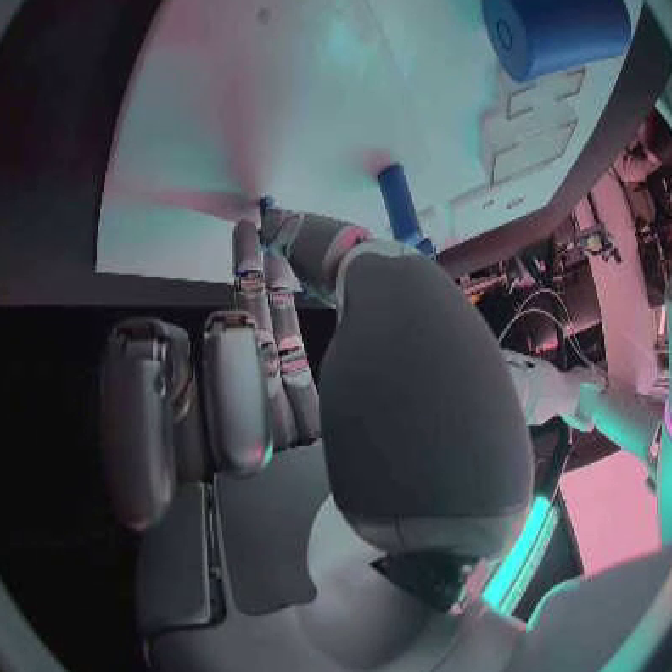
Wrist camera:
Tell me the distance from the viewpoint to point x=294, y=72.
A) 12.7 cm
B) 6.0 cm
B
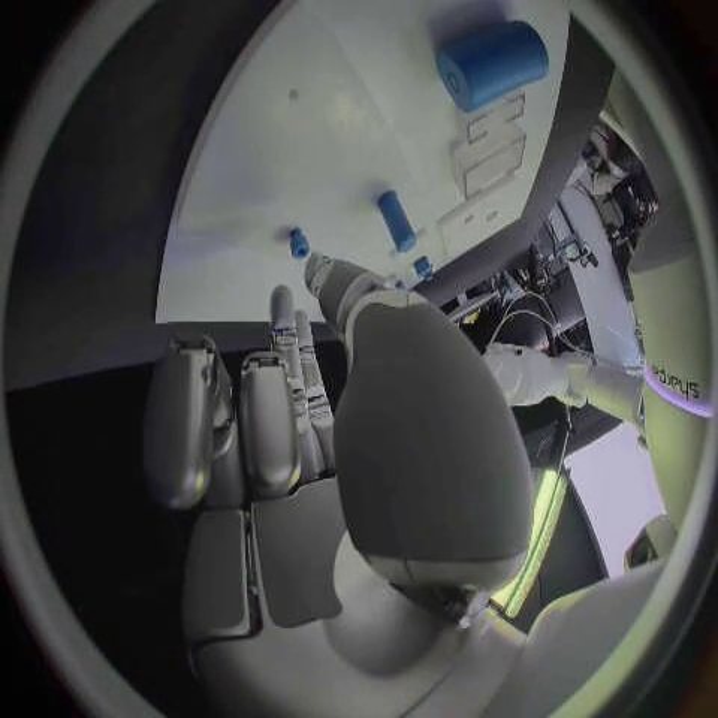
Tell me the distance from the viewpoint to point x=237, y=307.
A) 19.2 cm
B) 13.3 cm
A
